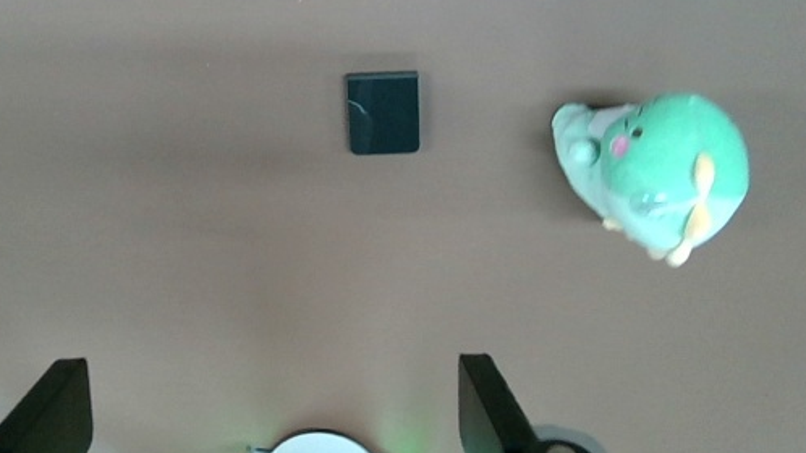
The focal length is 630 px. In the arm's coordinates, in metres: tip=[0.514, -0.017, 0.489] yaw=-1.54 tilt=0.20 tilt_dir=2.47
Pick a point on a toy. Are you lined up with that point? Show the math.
Toy: at (659, 165)
Where the gripper would land: (362, 71)
Error right in the picture ≈ 0.228 m
Error up in the picture ≈ -0.042 m
Picture right, in the arm's axes = (cos(yaw), sin(yaw)) = (cos(-1.54), sin(-1.54)) = (0.031, -1.000)
Picture up, in the arm's axes = (-sin(yaw), cos(yaw)) = (1.000, 0.031)
Move = error right · picture right + error up · picture up = 0.228 · (0.031, -1.000) + (-0.042) · (1.000, 0.031) = (-0.035, -0.229) m
New position = tip + move = (0.514, -0.017) + (-0.035, -0.229) = (0.479, -0.246) m
Distance to move = √((-0.035)² + (-0.229)²) = 0.232 m
Lined up (within 0.02 m)? 0.232 ≥ 0.02, so no
